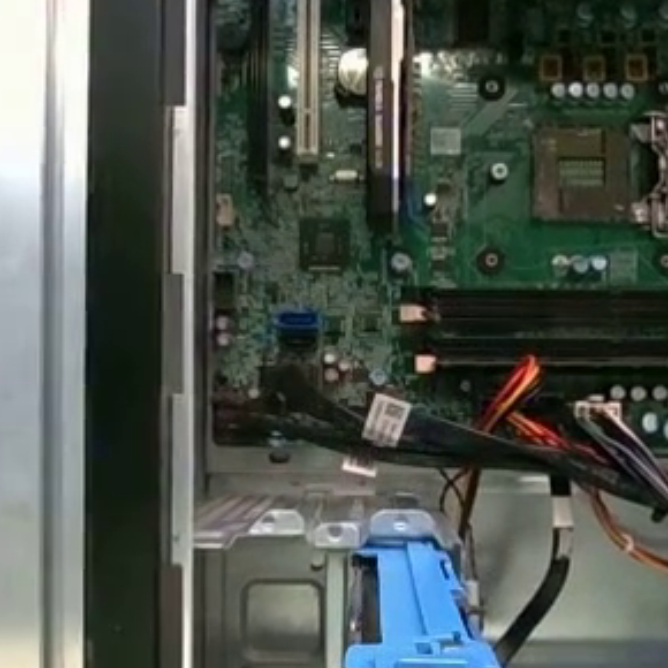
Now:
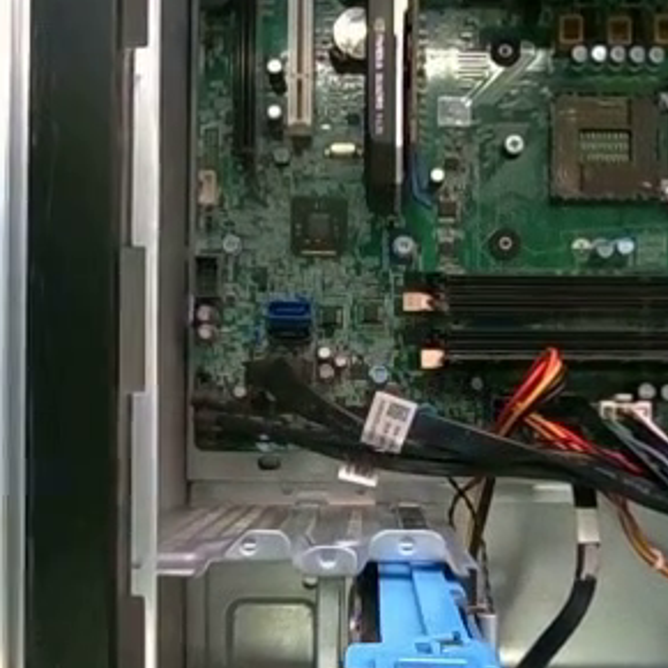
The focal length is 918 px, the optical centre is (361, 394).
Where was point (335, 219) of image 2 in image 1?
[339, 239]
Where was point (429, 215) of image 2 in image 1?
[423, 235]
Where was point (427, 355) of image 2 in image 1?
[421, 361]
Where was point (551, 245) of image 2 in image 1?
[533, 261]
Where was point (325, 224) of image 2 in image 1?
[330, 243]
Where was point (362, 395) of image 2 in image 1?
[363, 396]
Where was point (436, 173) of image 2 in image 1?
[429, 198]
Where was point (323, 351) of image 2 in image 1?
[328, 357]
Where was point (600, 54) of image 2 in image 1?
[576, 90]
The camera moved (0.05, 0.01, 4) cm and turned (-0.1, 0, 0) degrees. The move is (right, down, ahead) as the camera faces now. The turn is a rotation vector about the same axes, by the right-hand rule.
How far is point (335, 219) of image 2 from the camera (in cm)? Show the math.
Same point in image 1: (339, 239)
Lens distortion: small
With the camera's turn undone = (339, 239) rotated by (0.1, 0, 0) degrees = (339, 237)
Shift in y = 237 - 219 = 18 px
Pixels from centre = 237 - 394 = -157 px
Depth = (focal length * move down - pixels from centre * move ahead) / shift = (918 * 0.01 - (-157) * 4) / 18 = (9.18 - (-628)) / 18 = 637.18 / 18 = 35.4 cm
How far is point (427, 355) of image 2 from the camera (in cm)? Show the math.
Same point in image 1: (421, 361)
Lens distortion: small
With the camera's turn undone = (421, 361) rotated by (0.1, 0, 0) degrees = (421, 359)
Shift in x = 421 - 427 = -6 px, too small to triangulate
Depth by eye ~ 32.9 cm
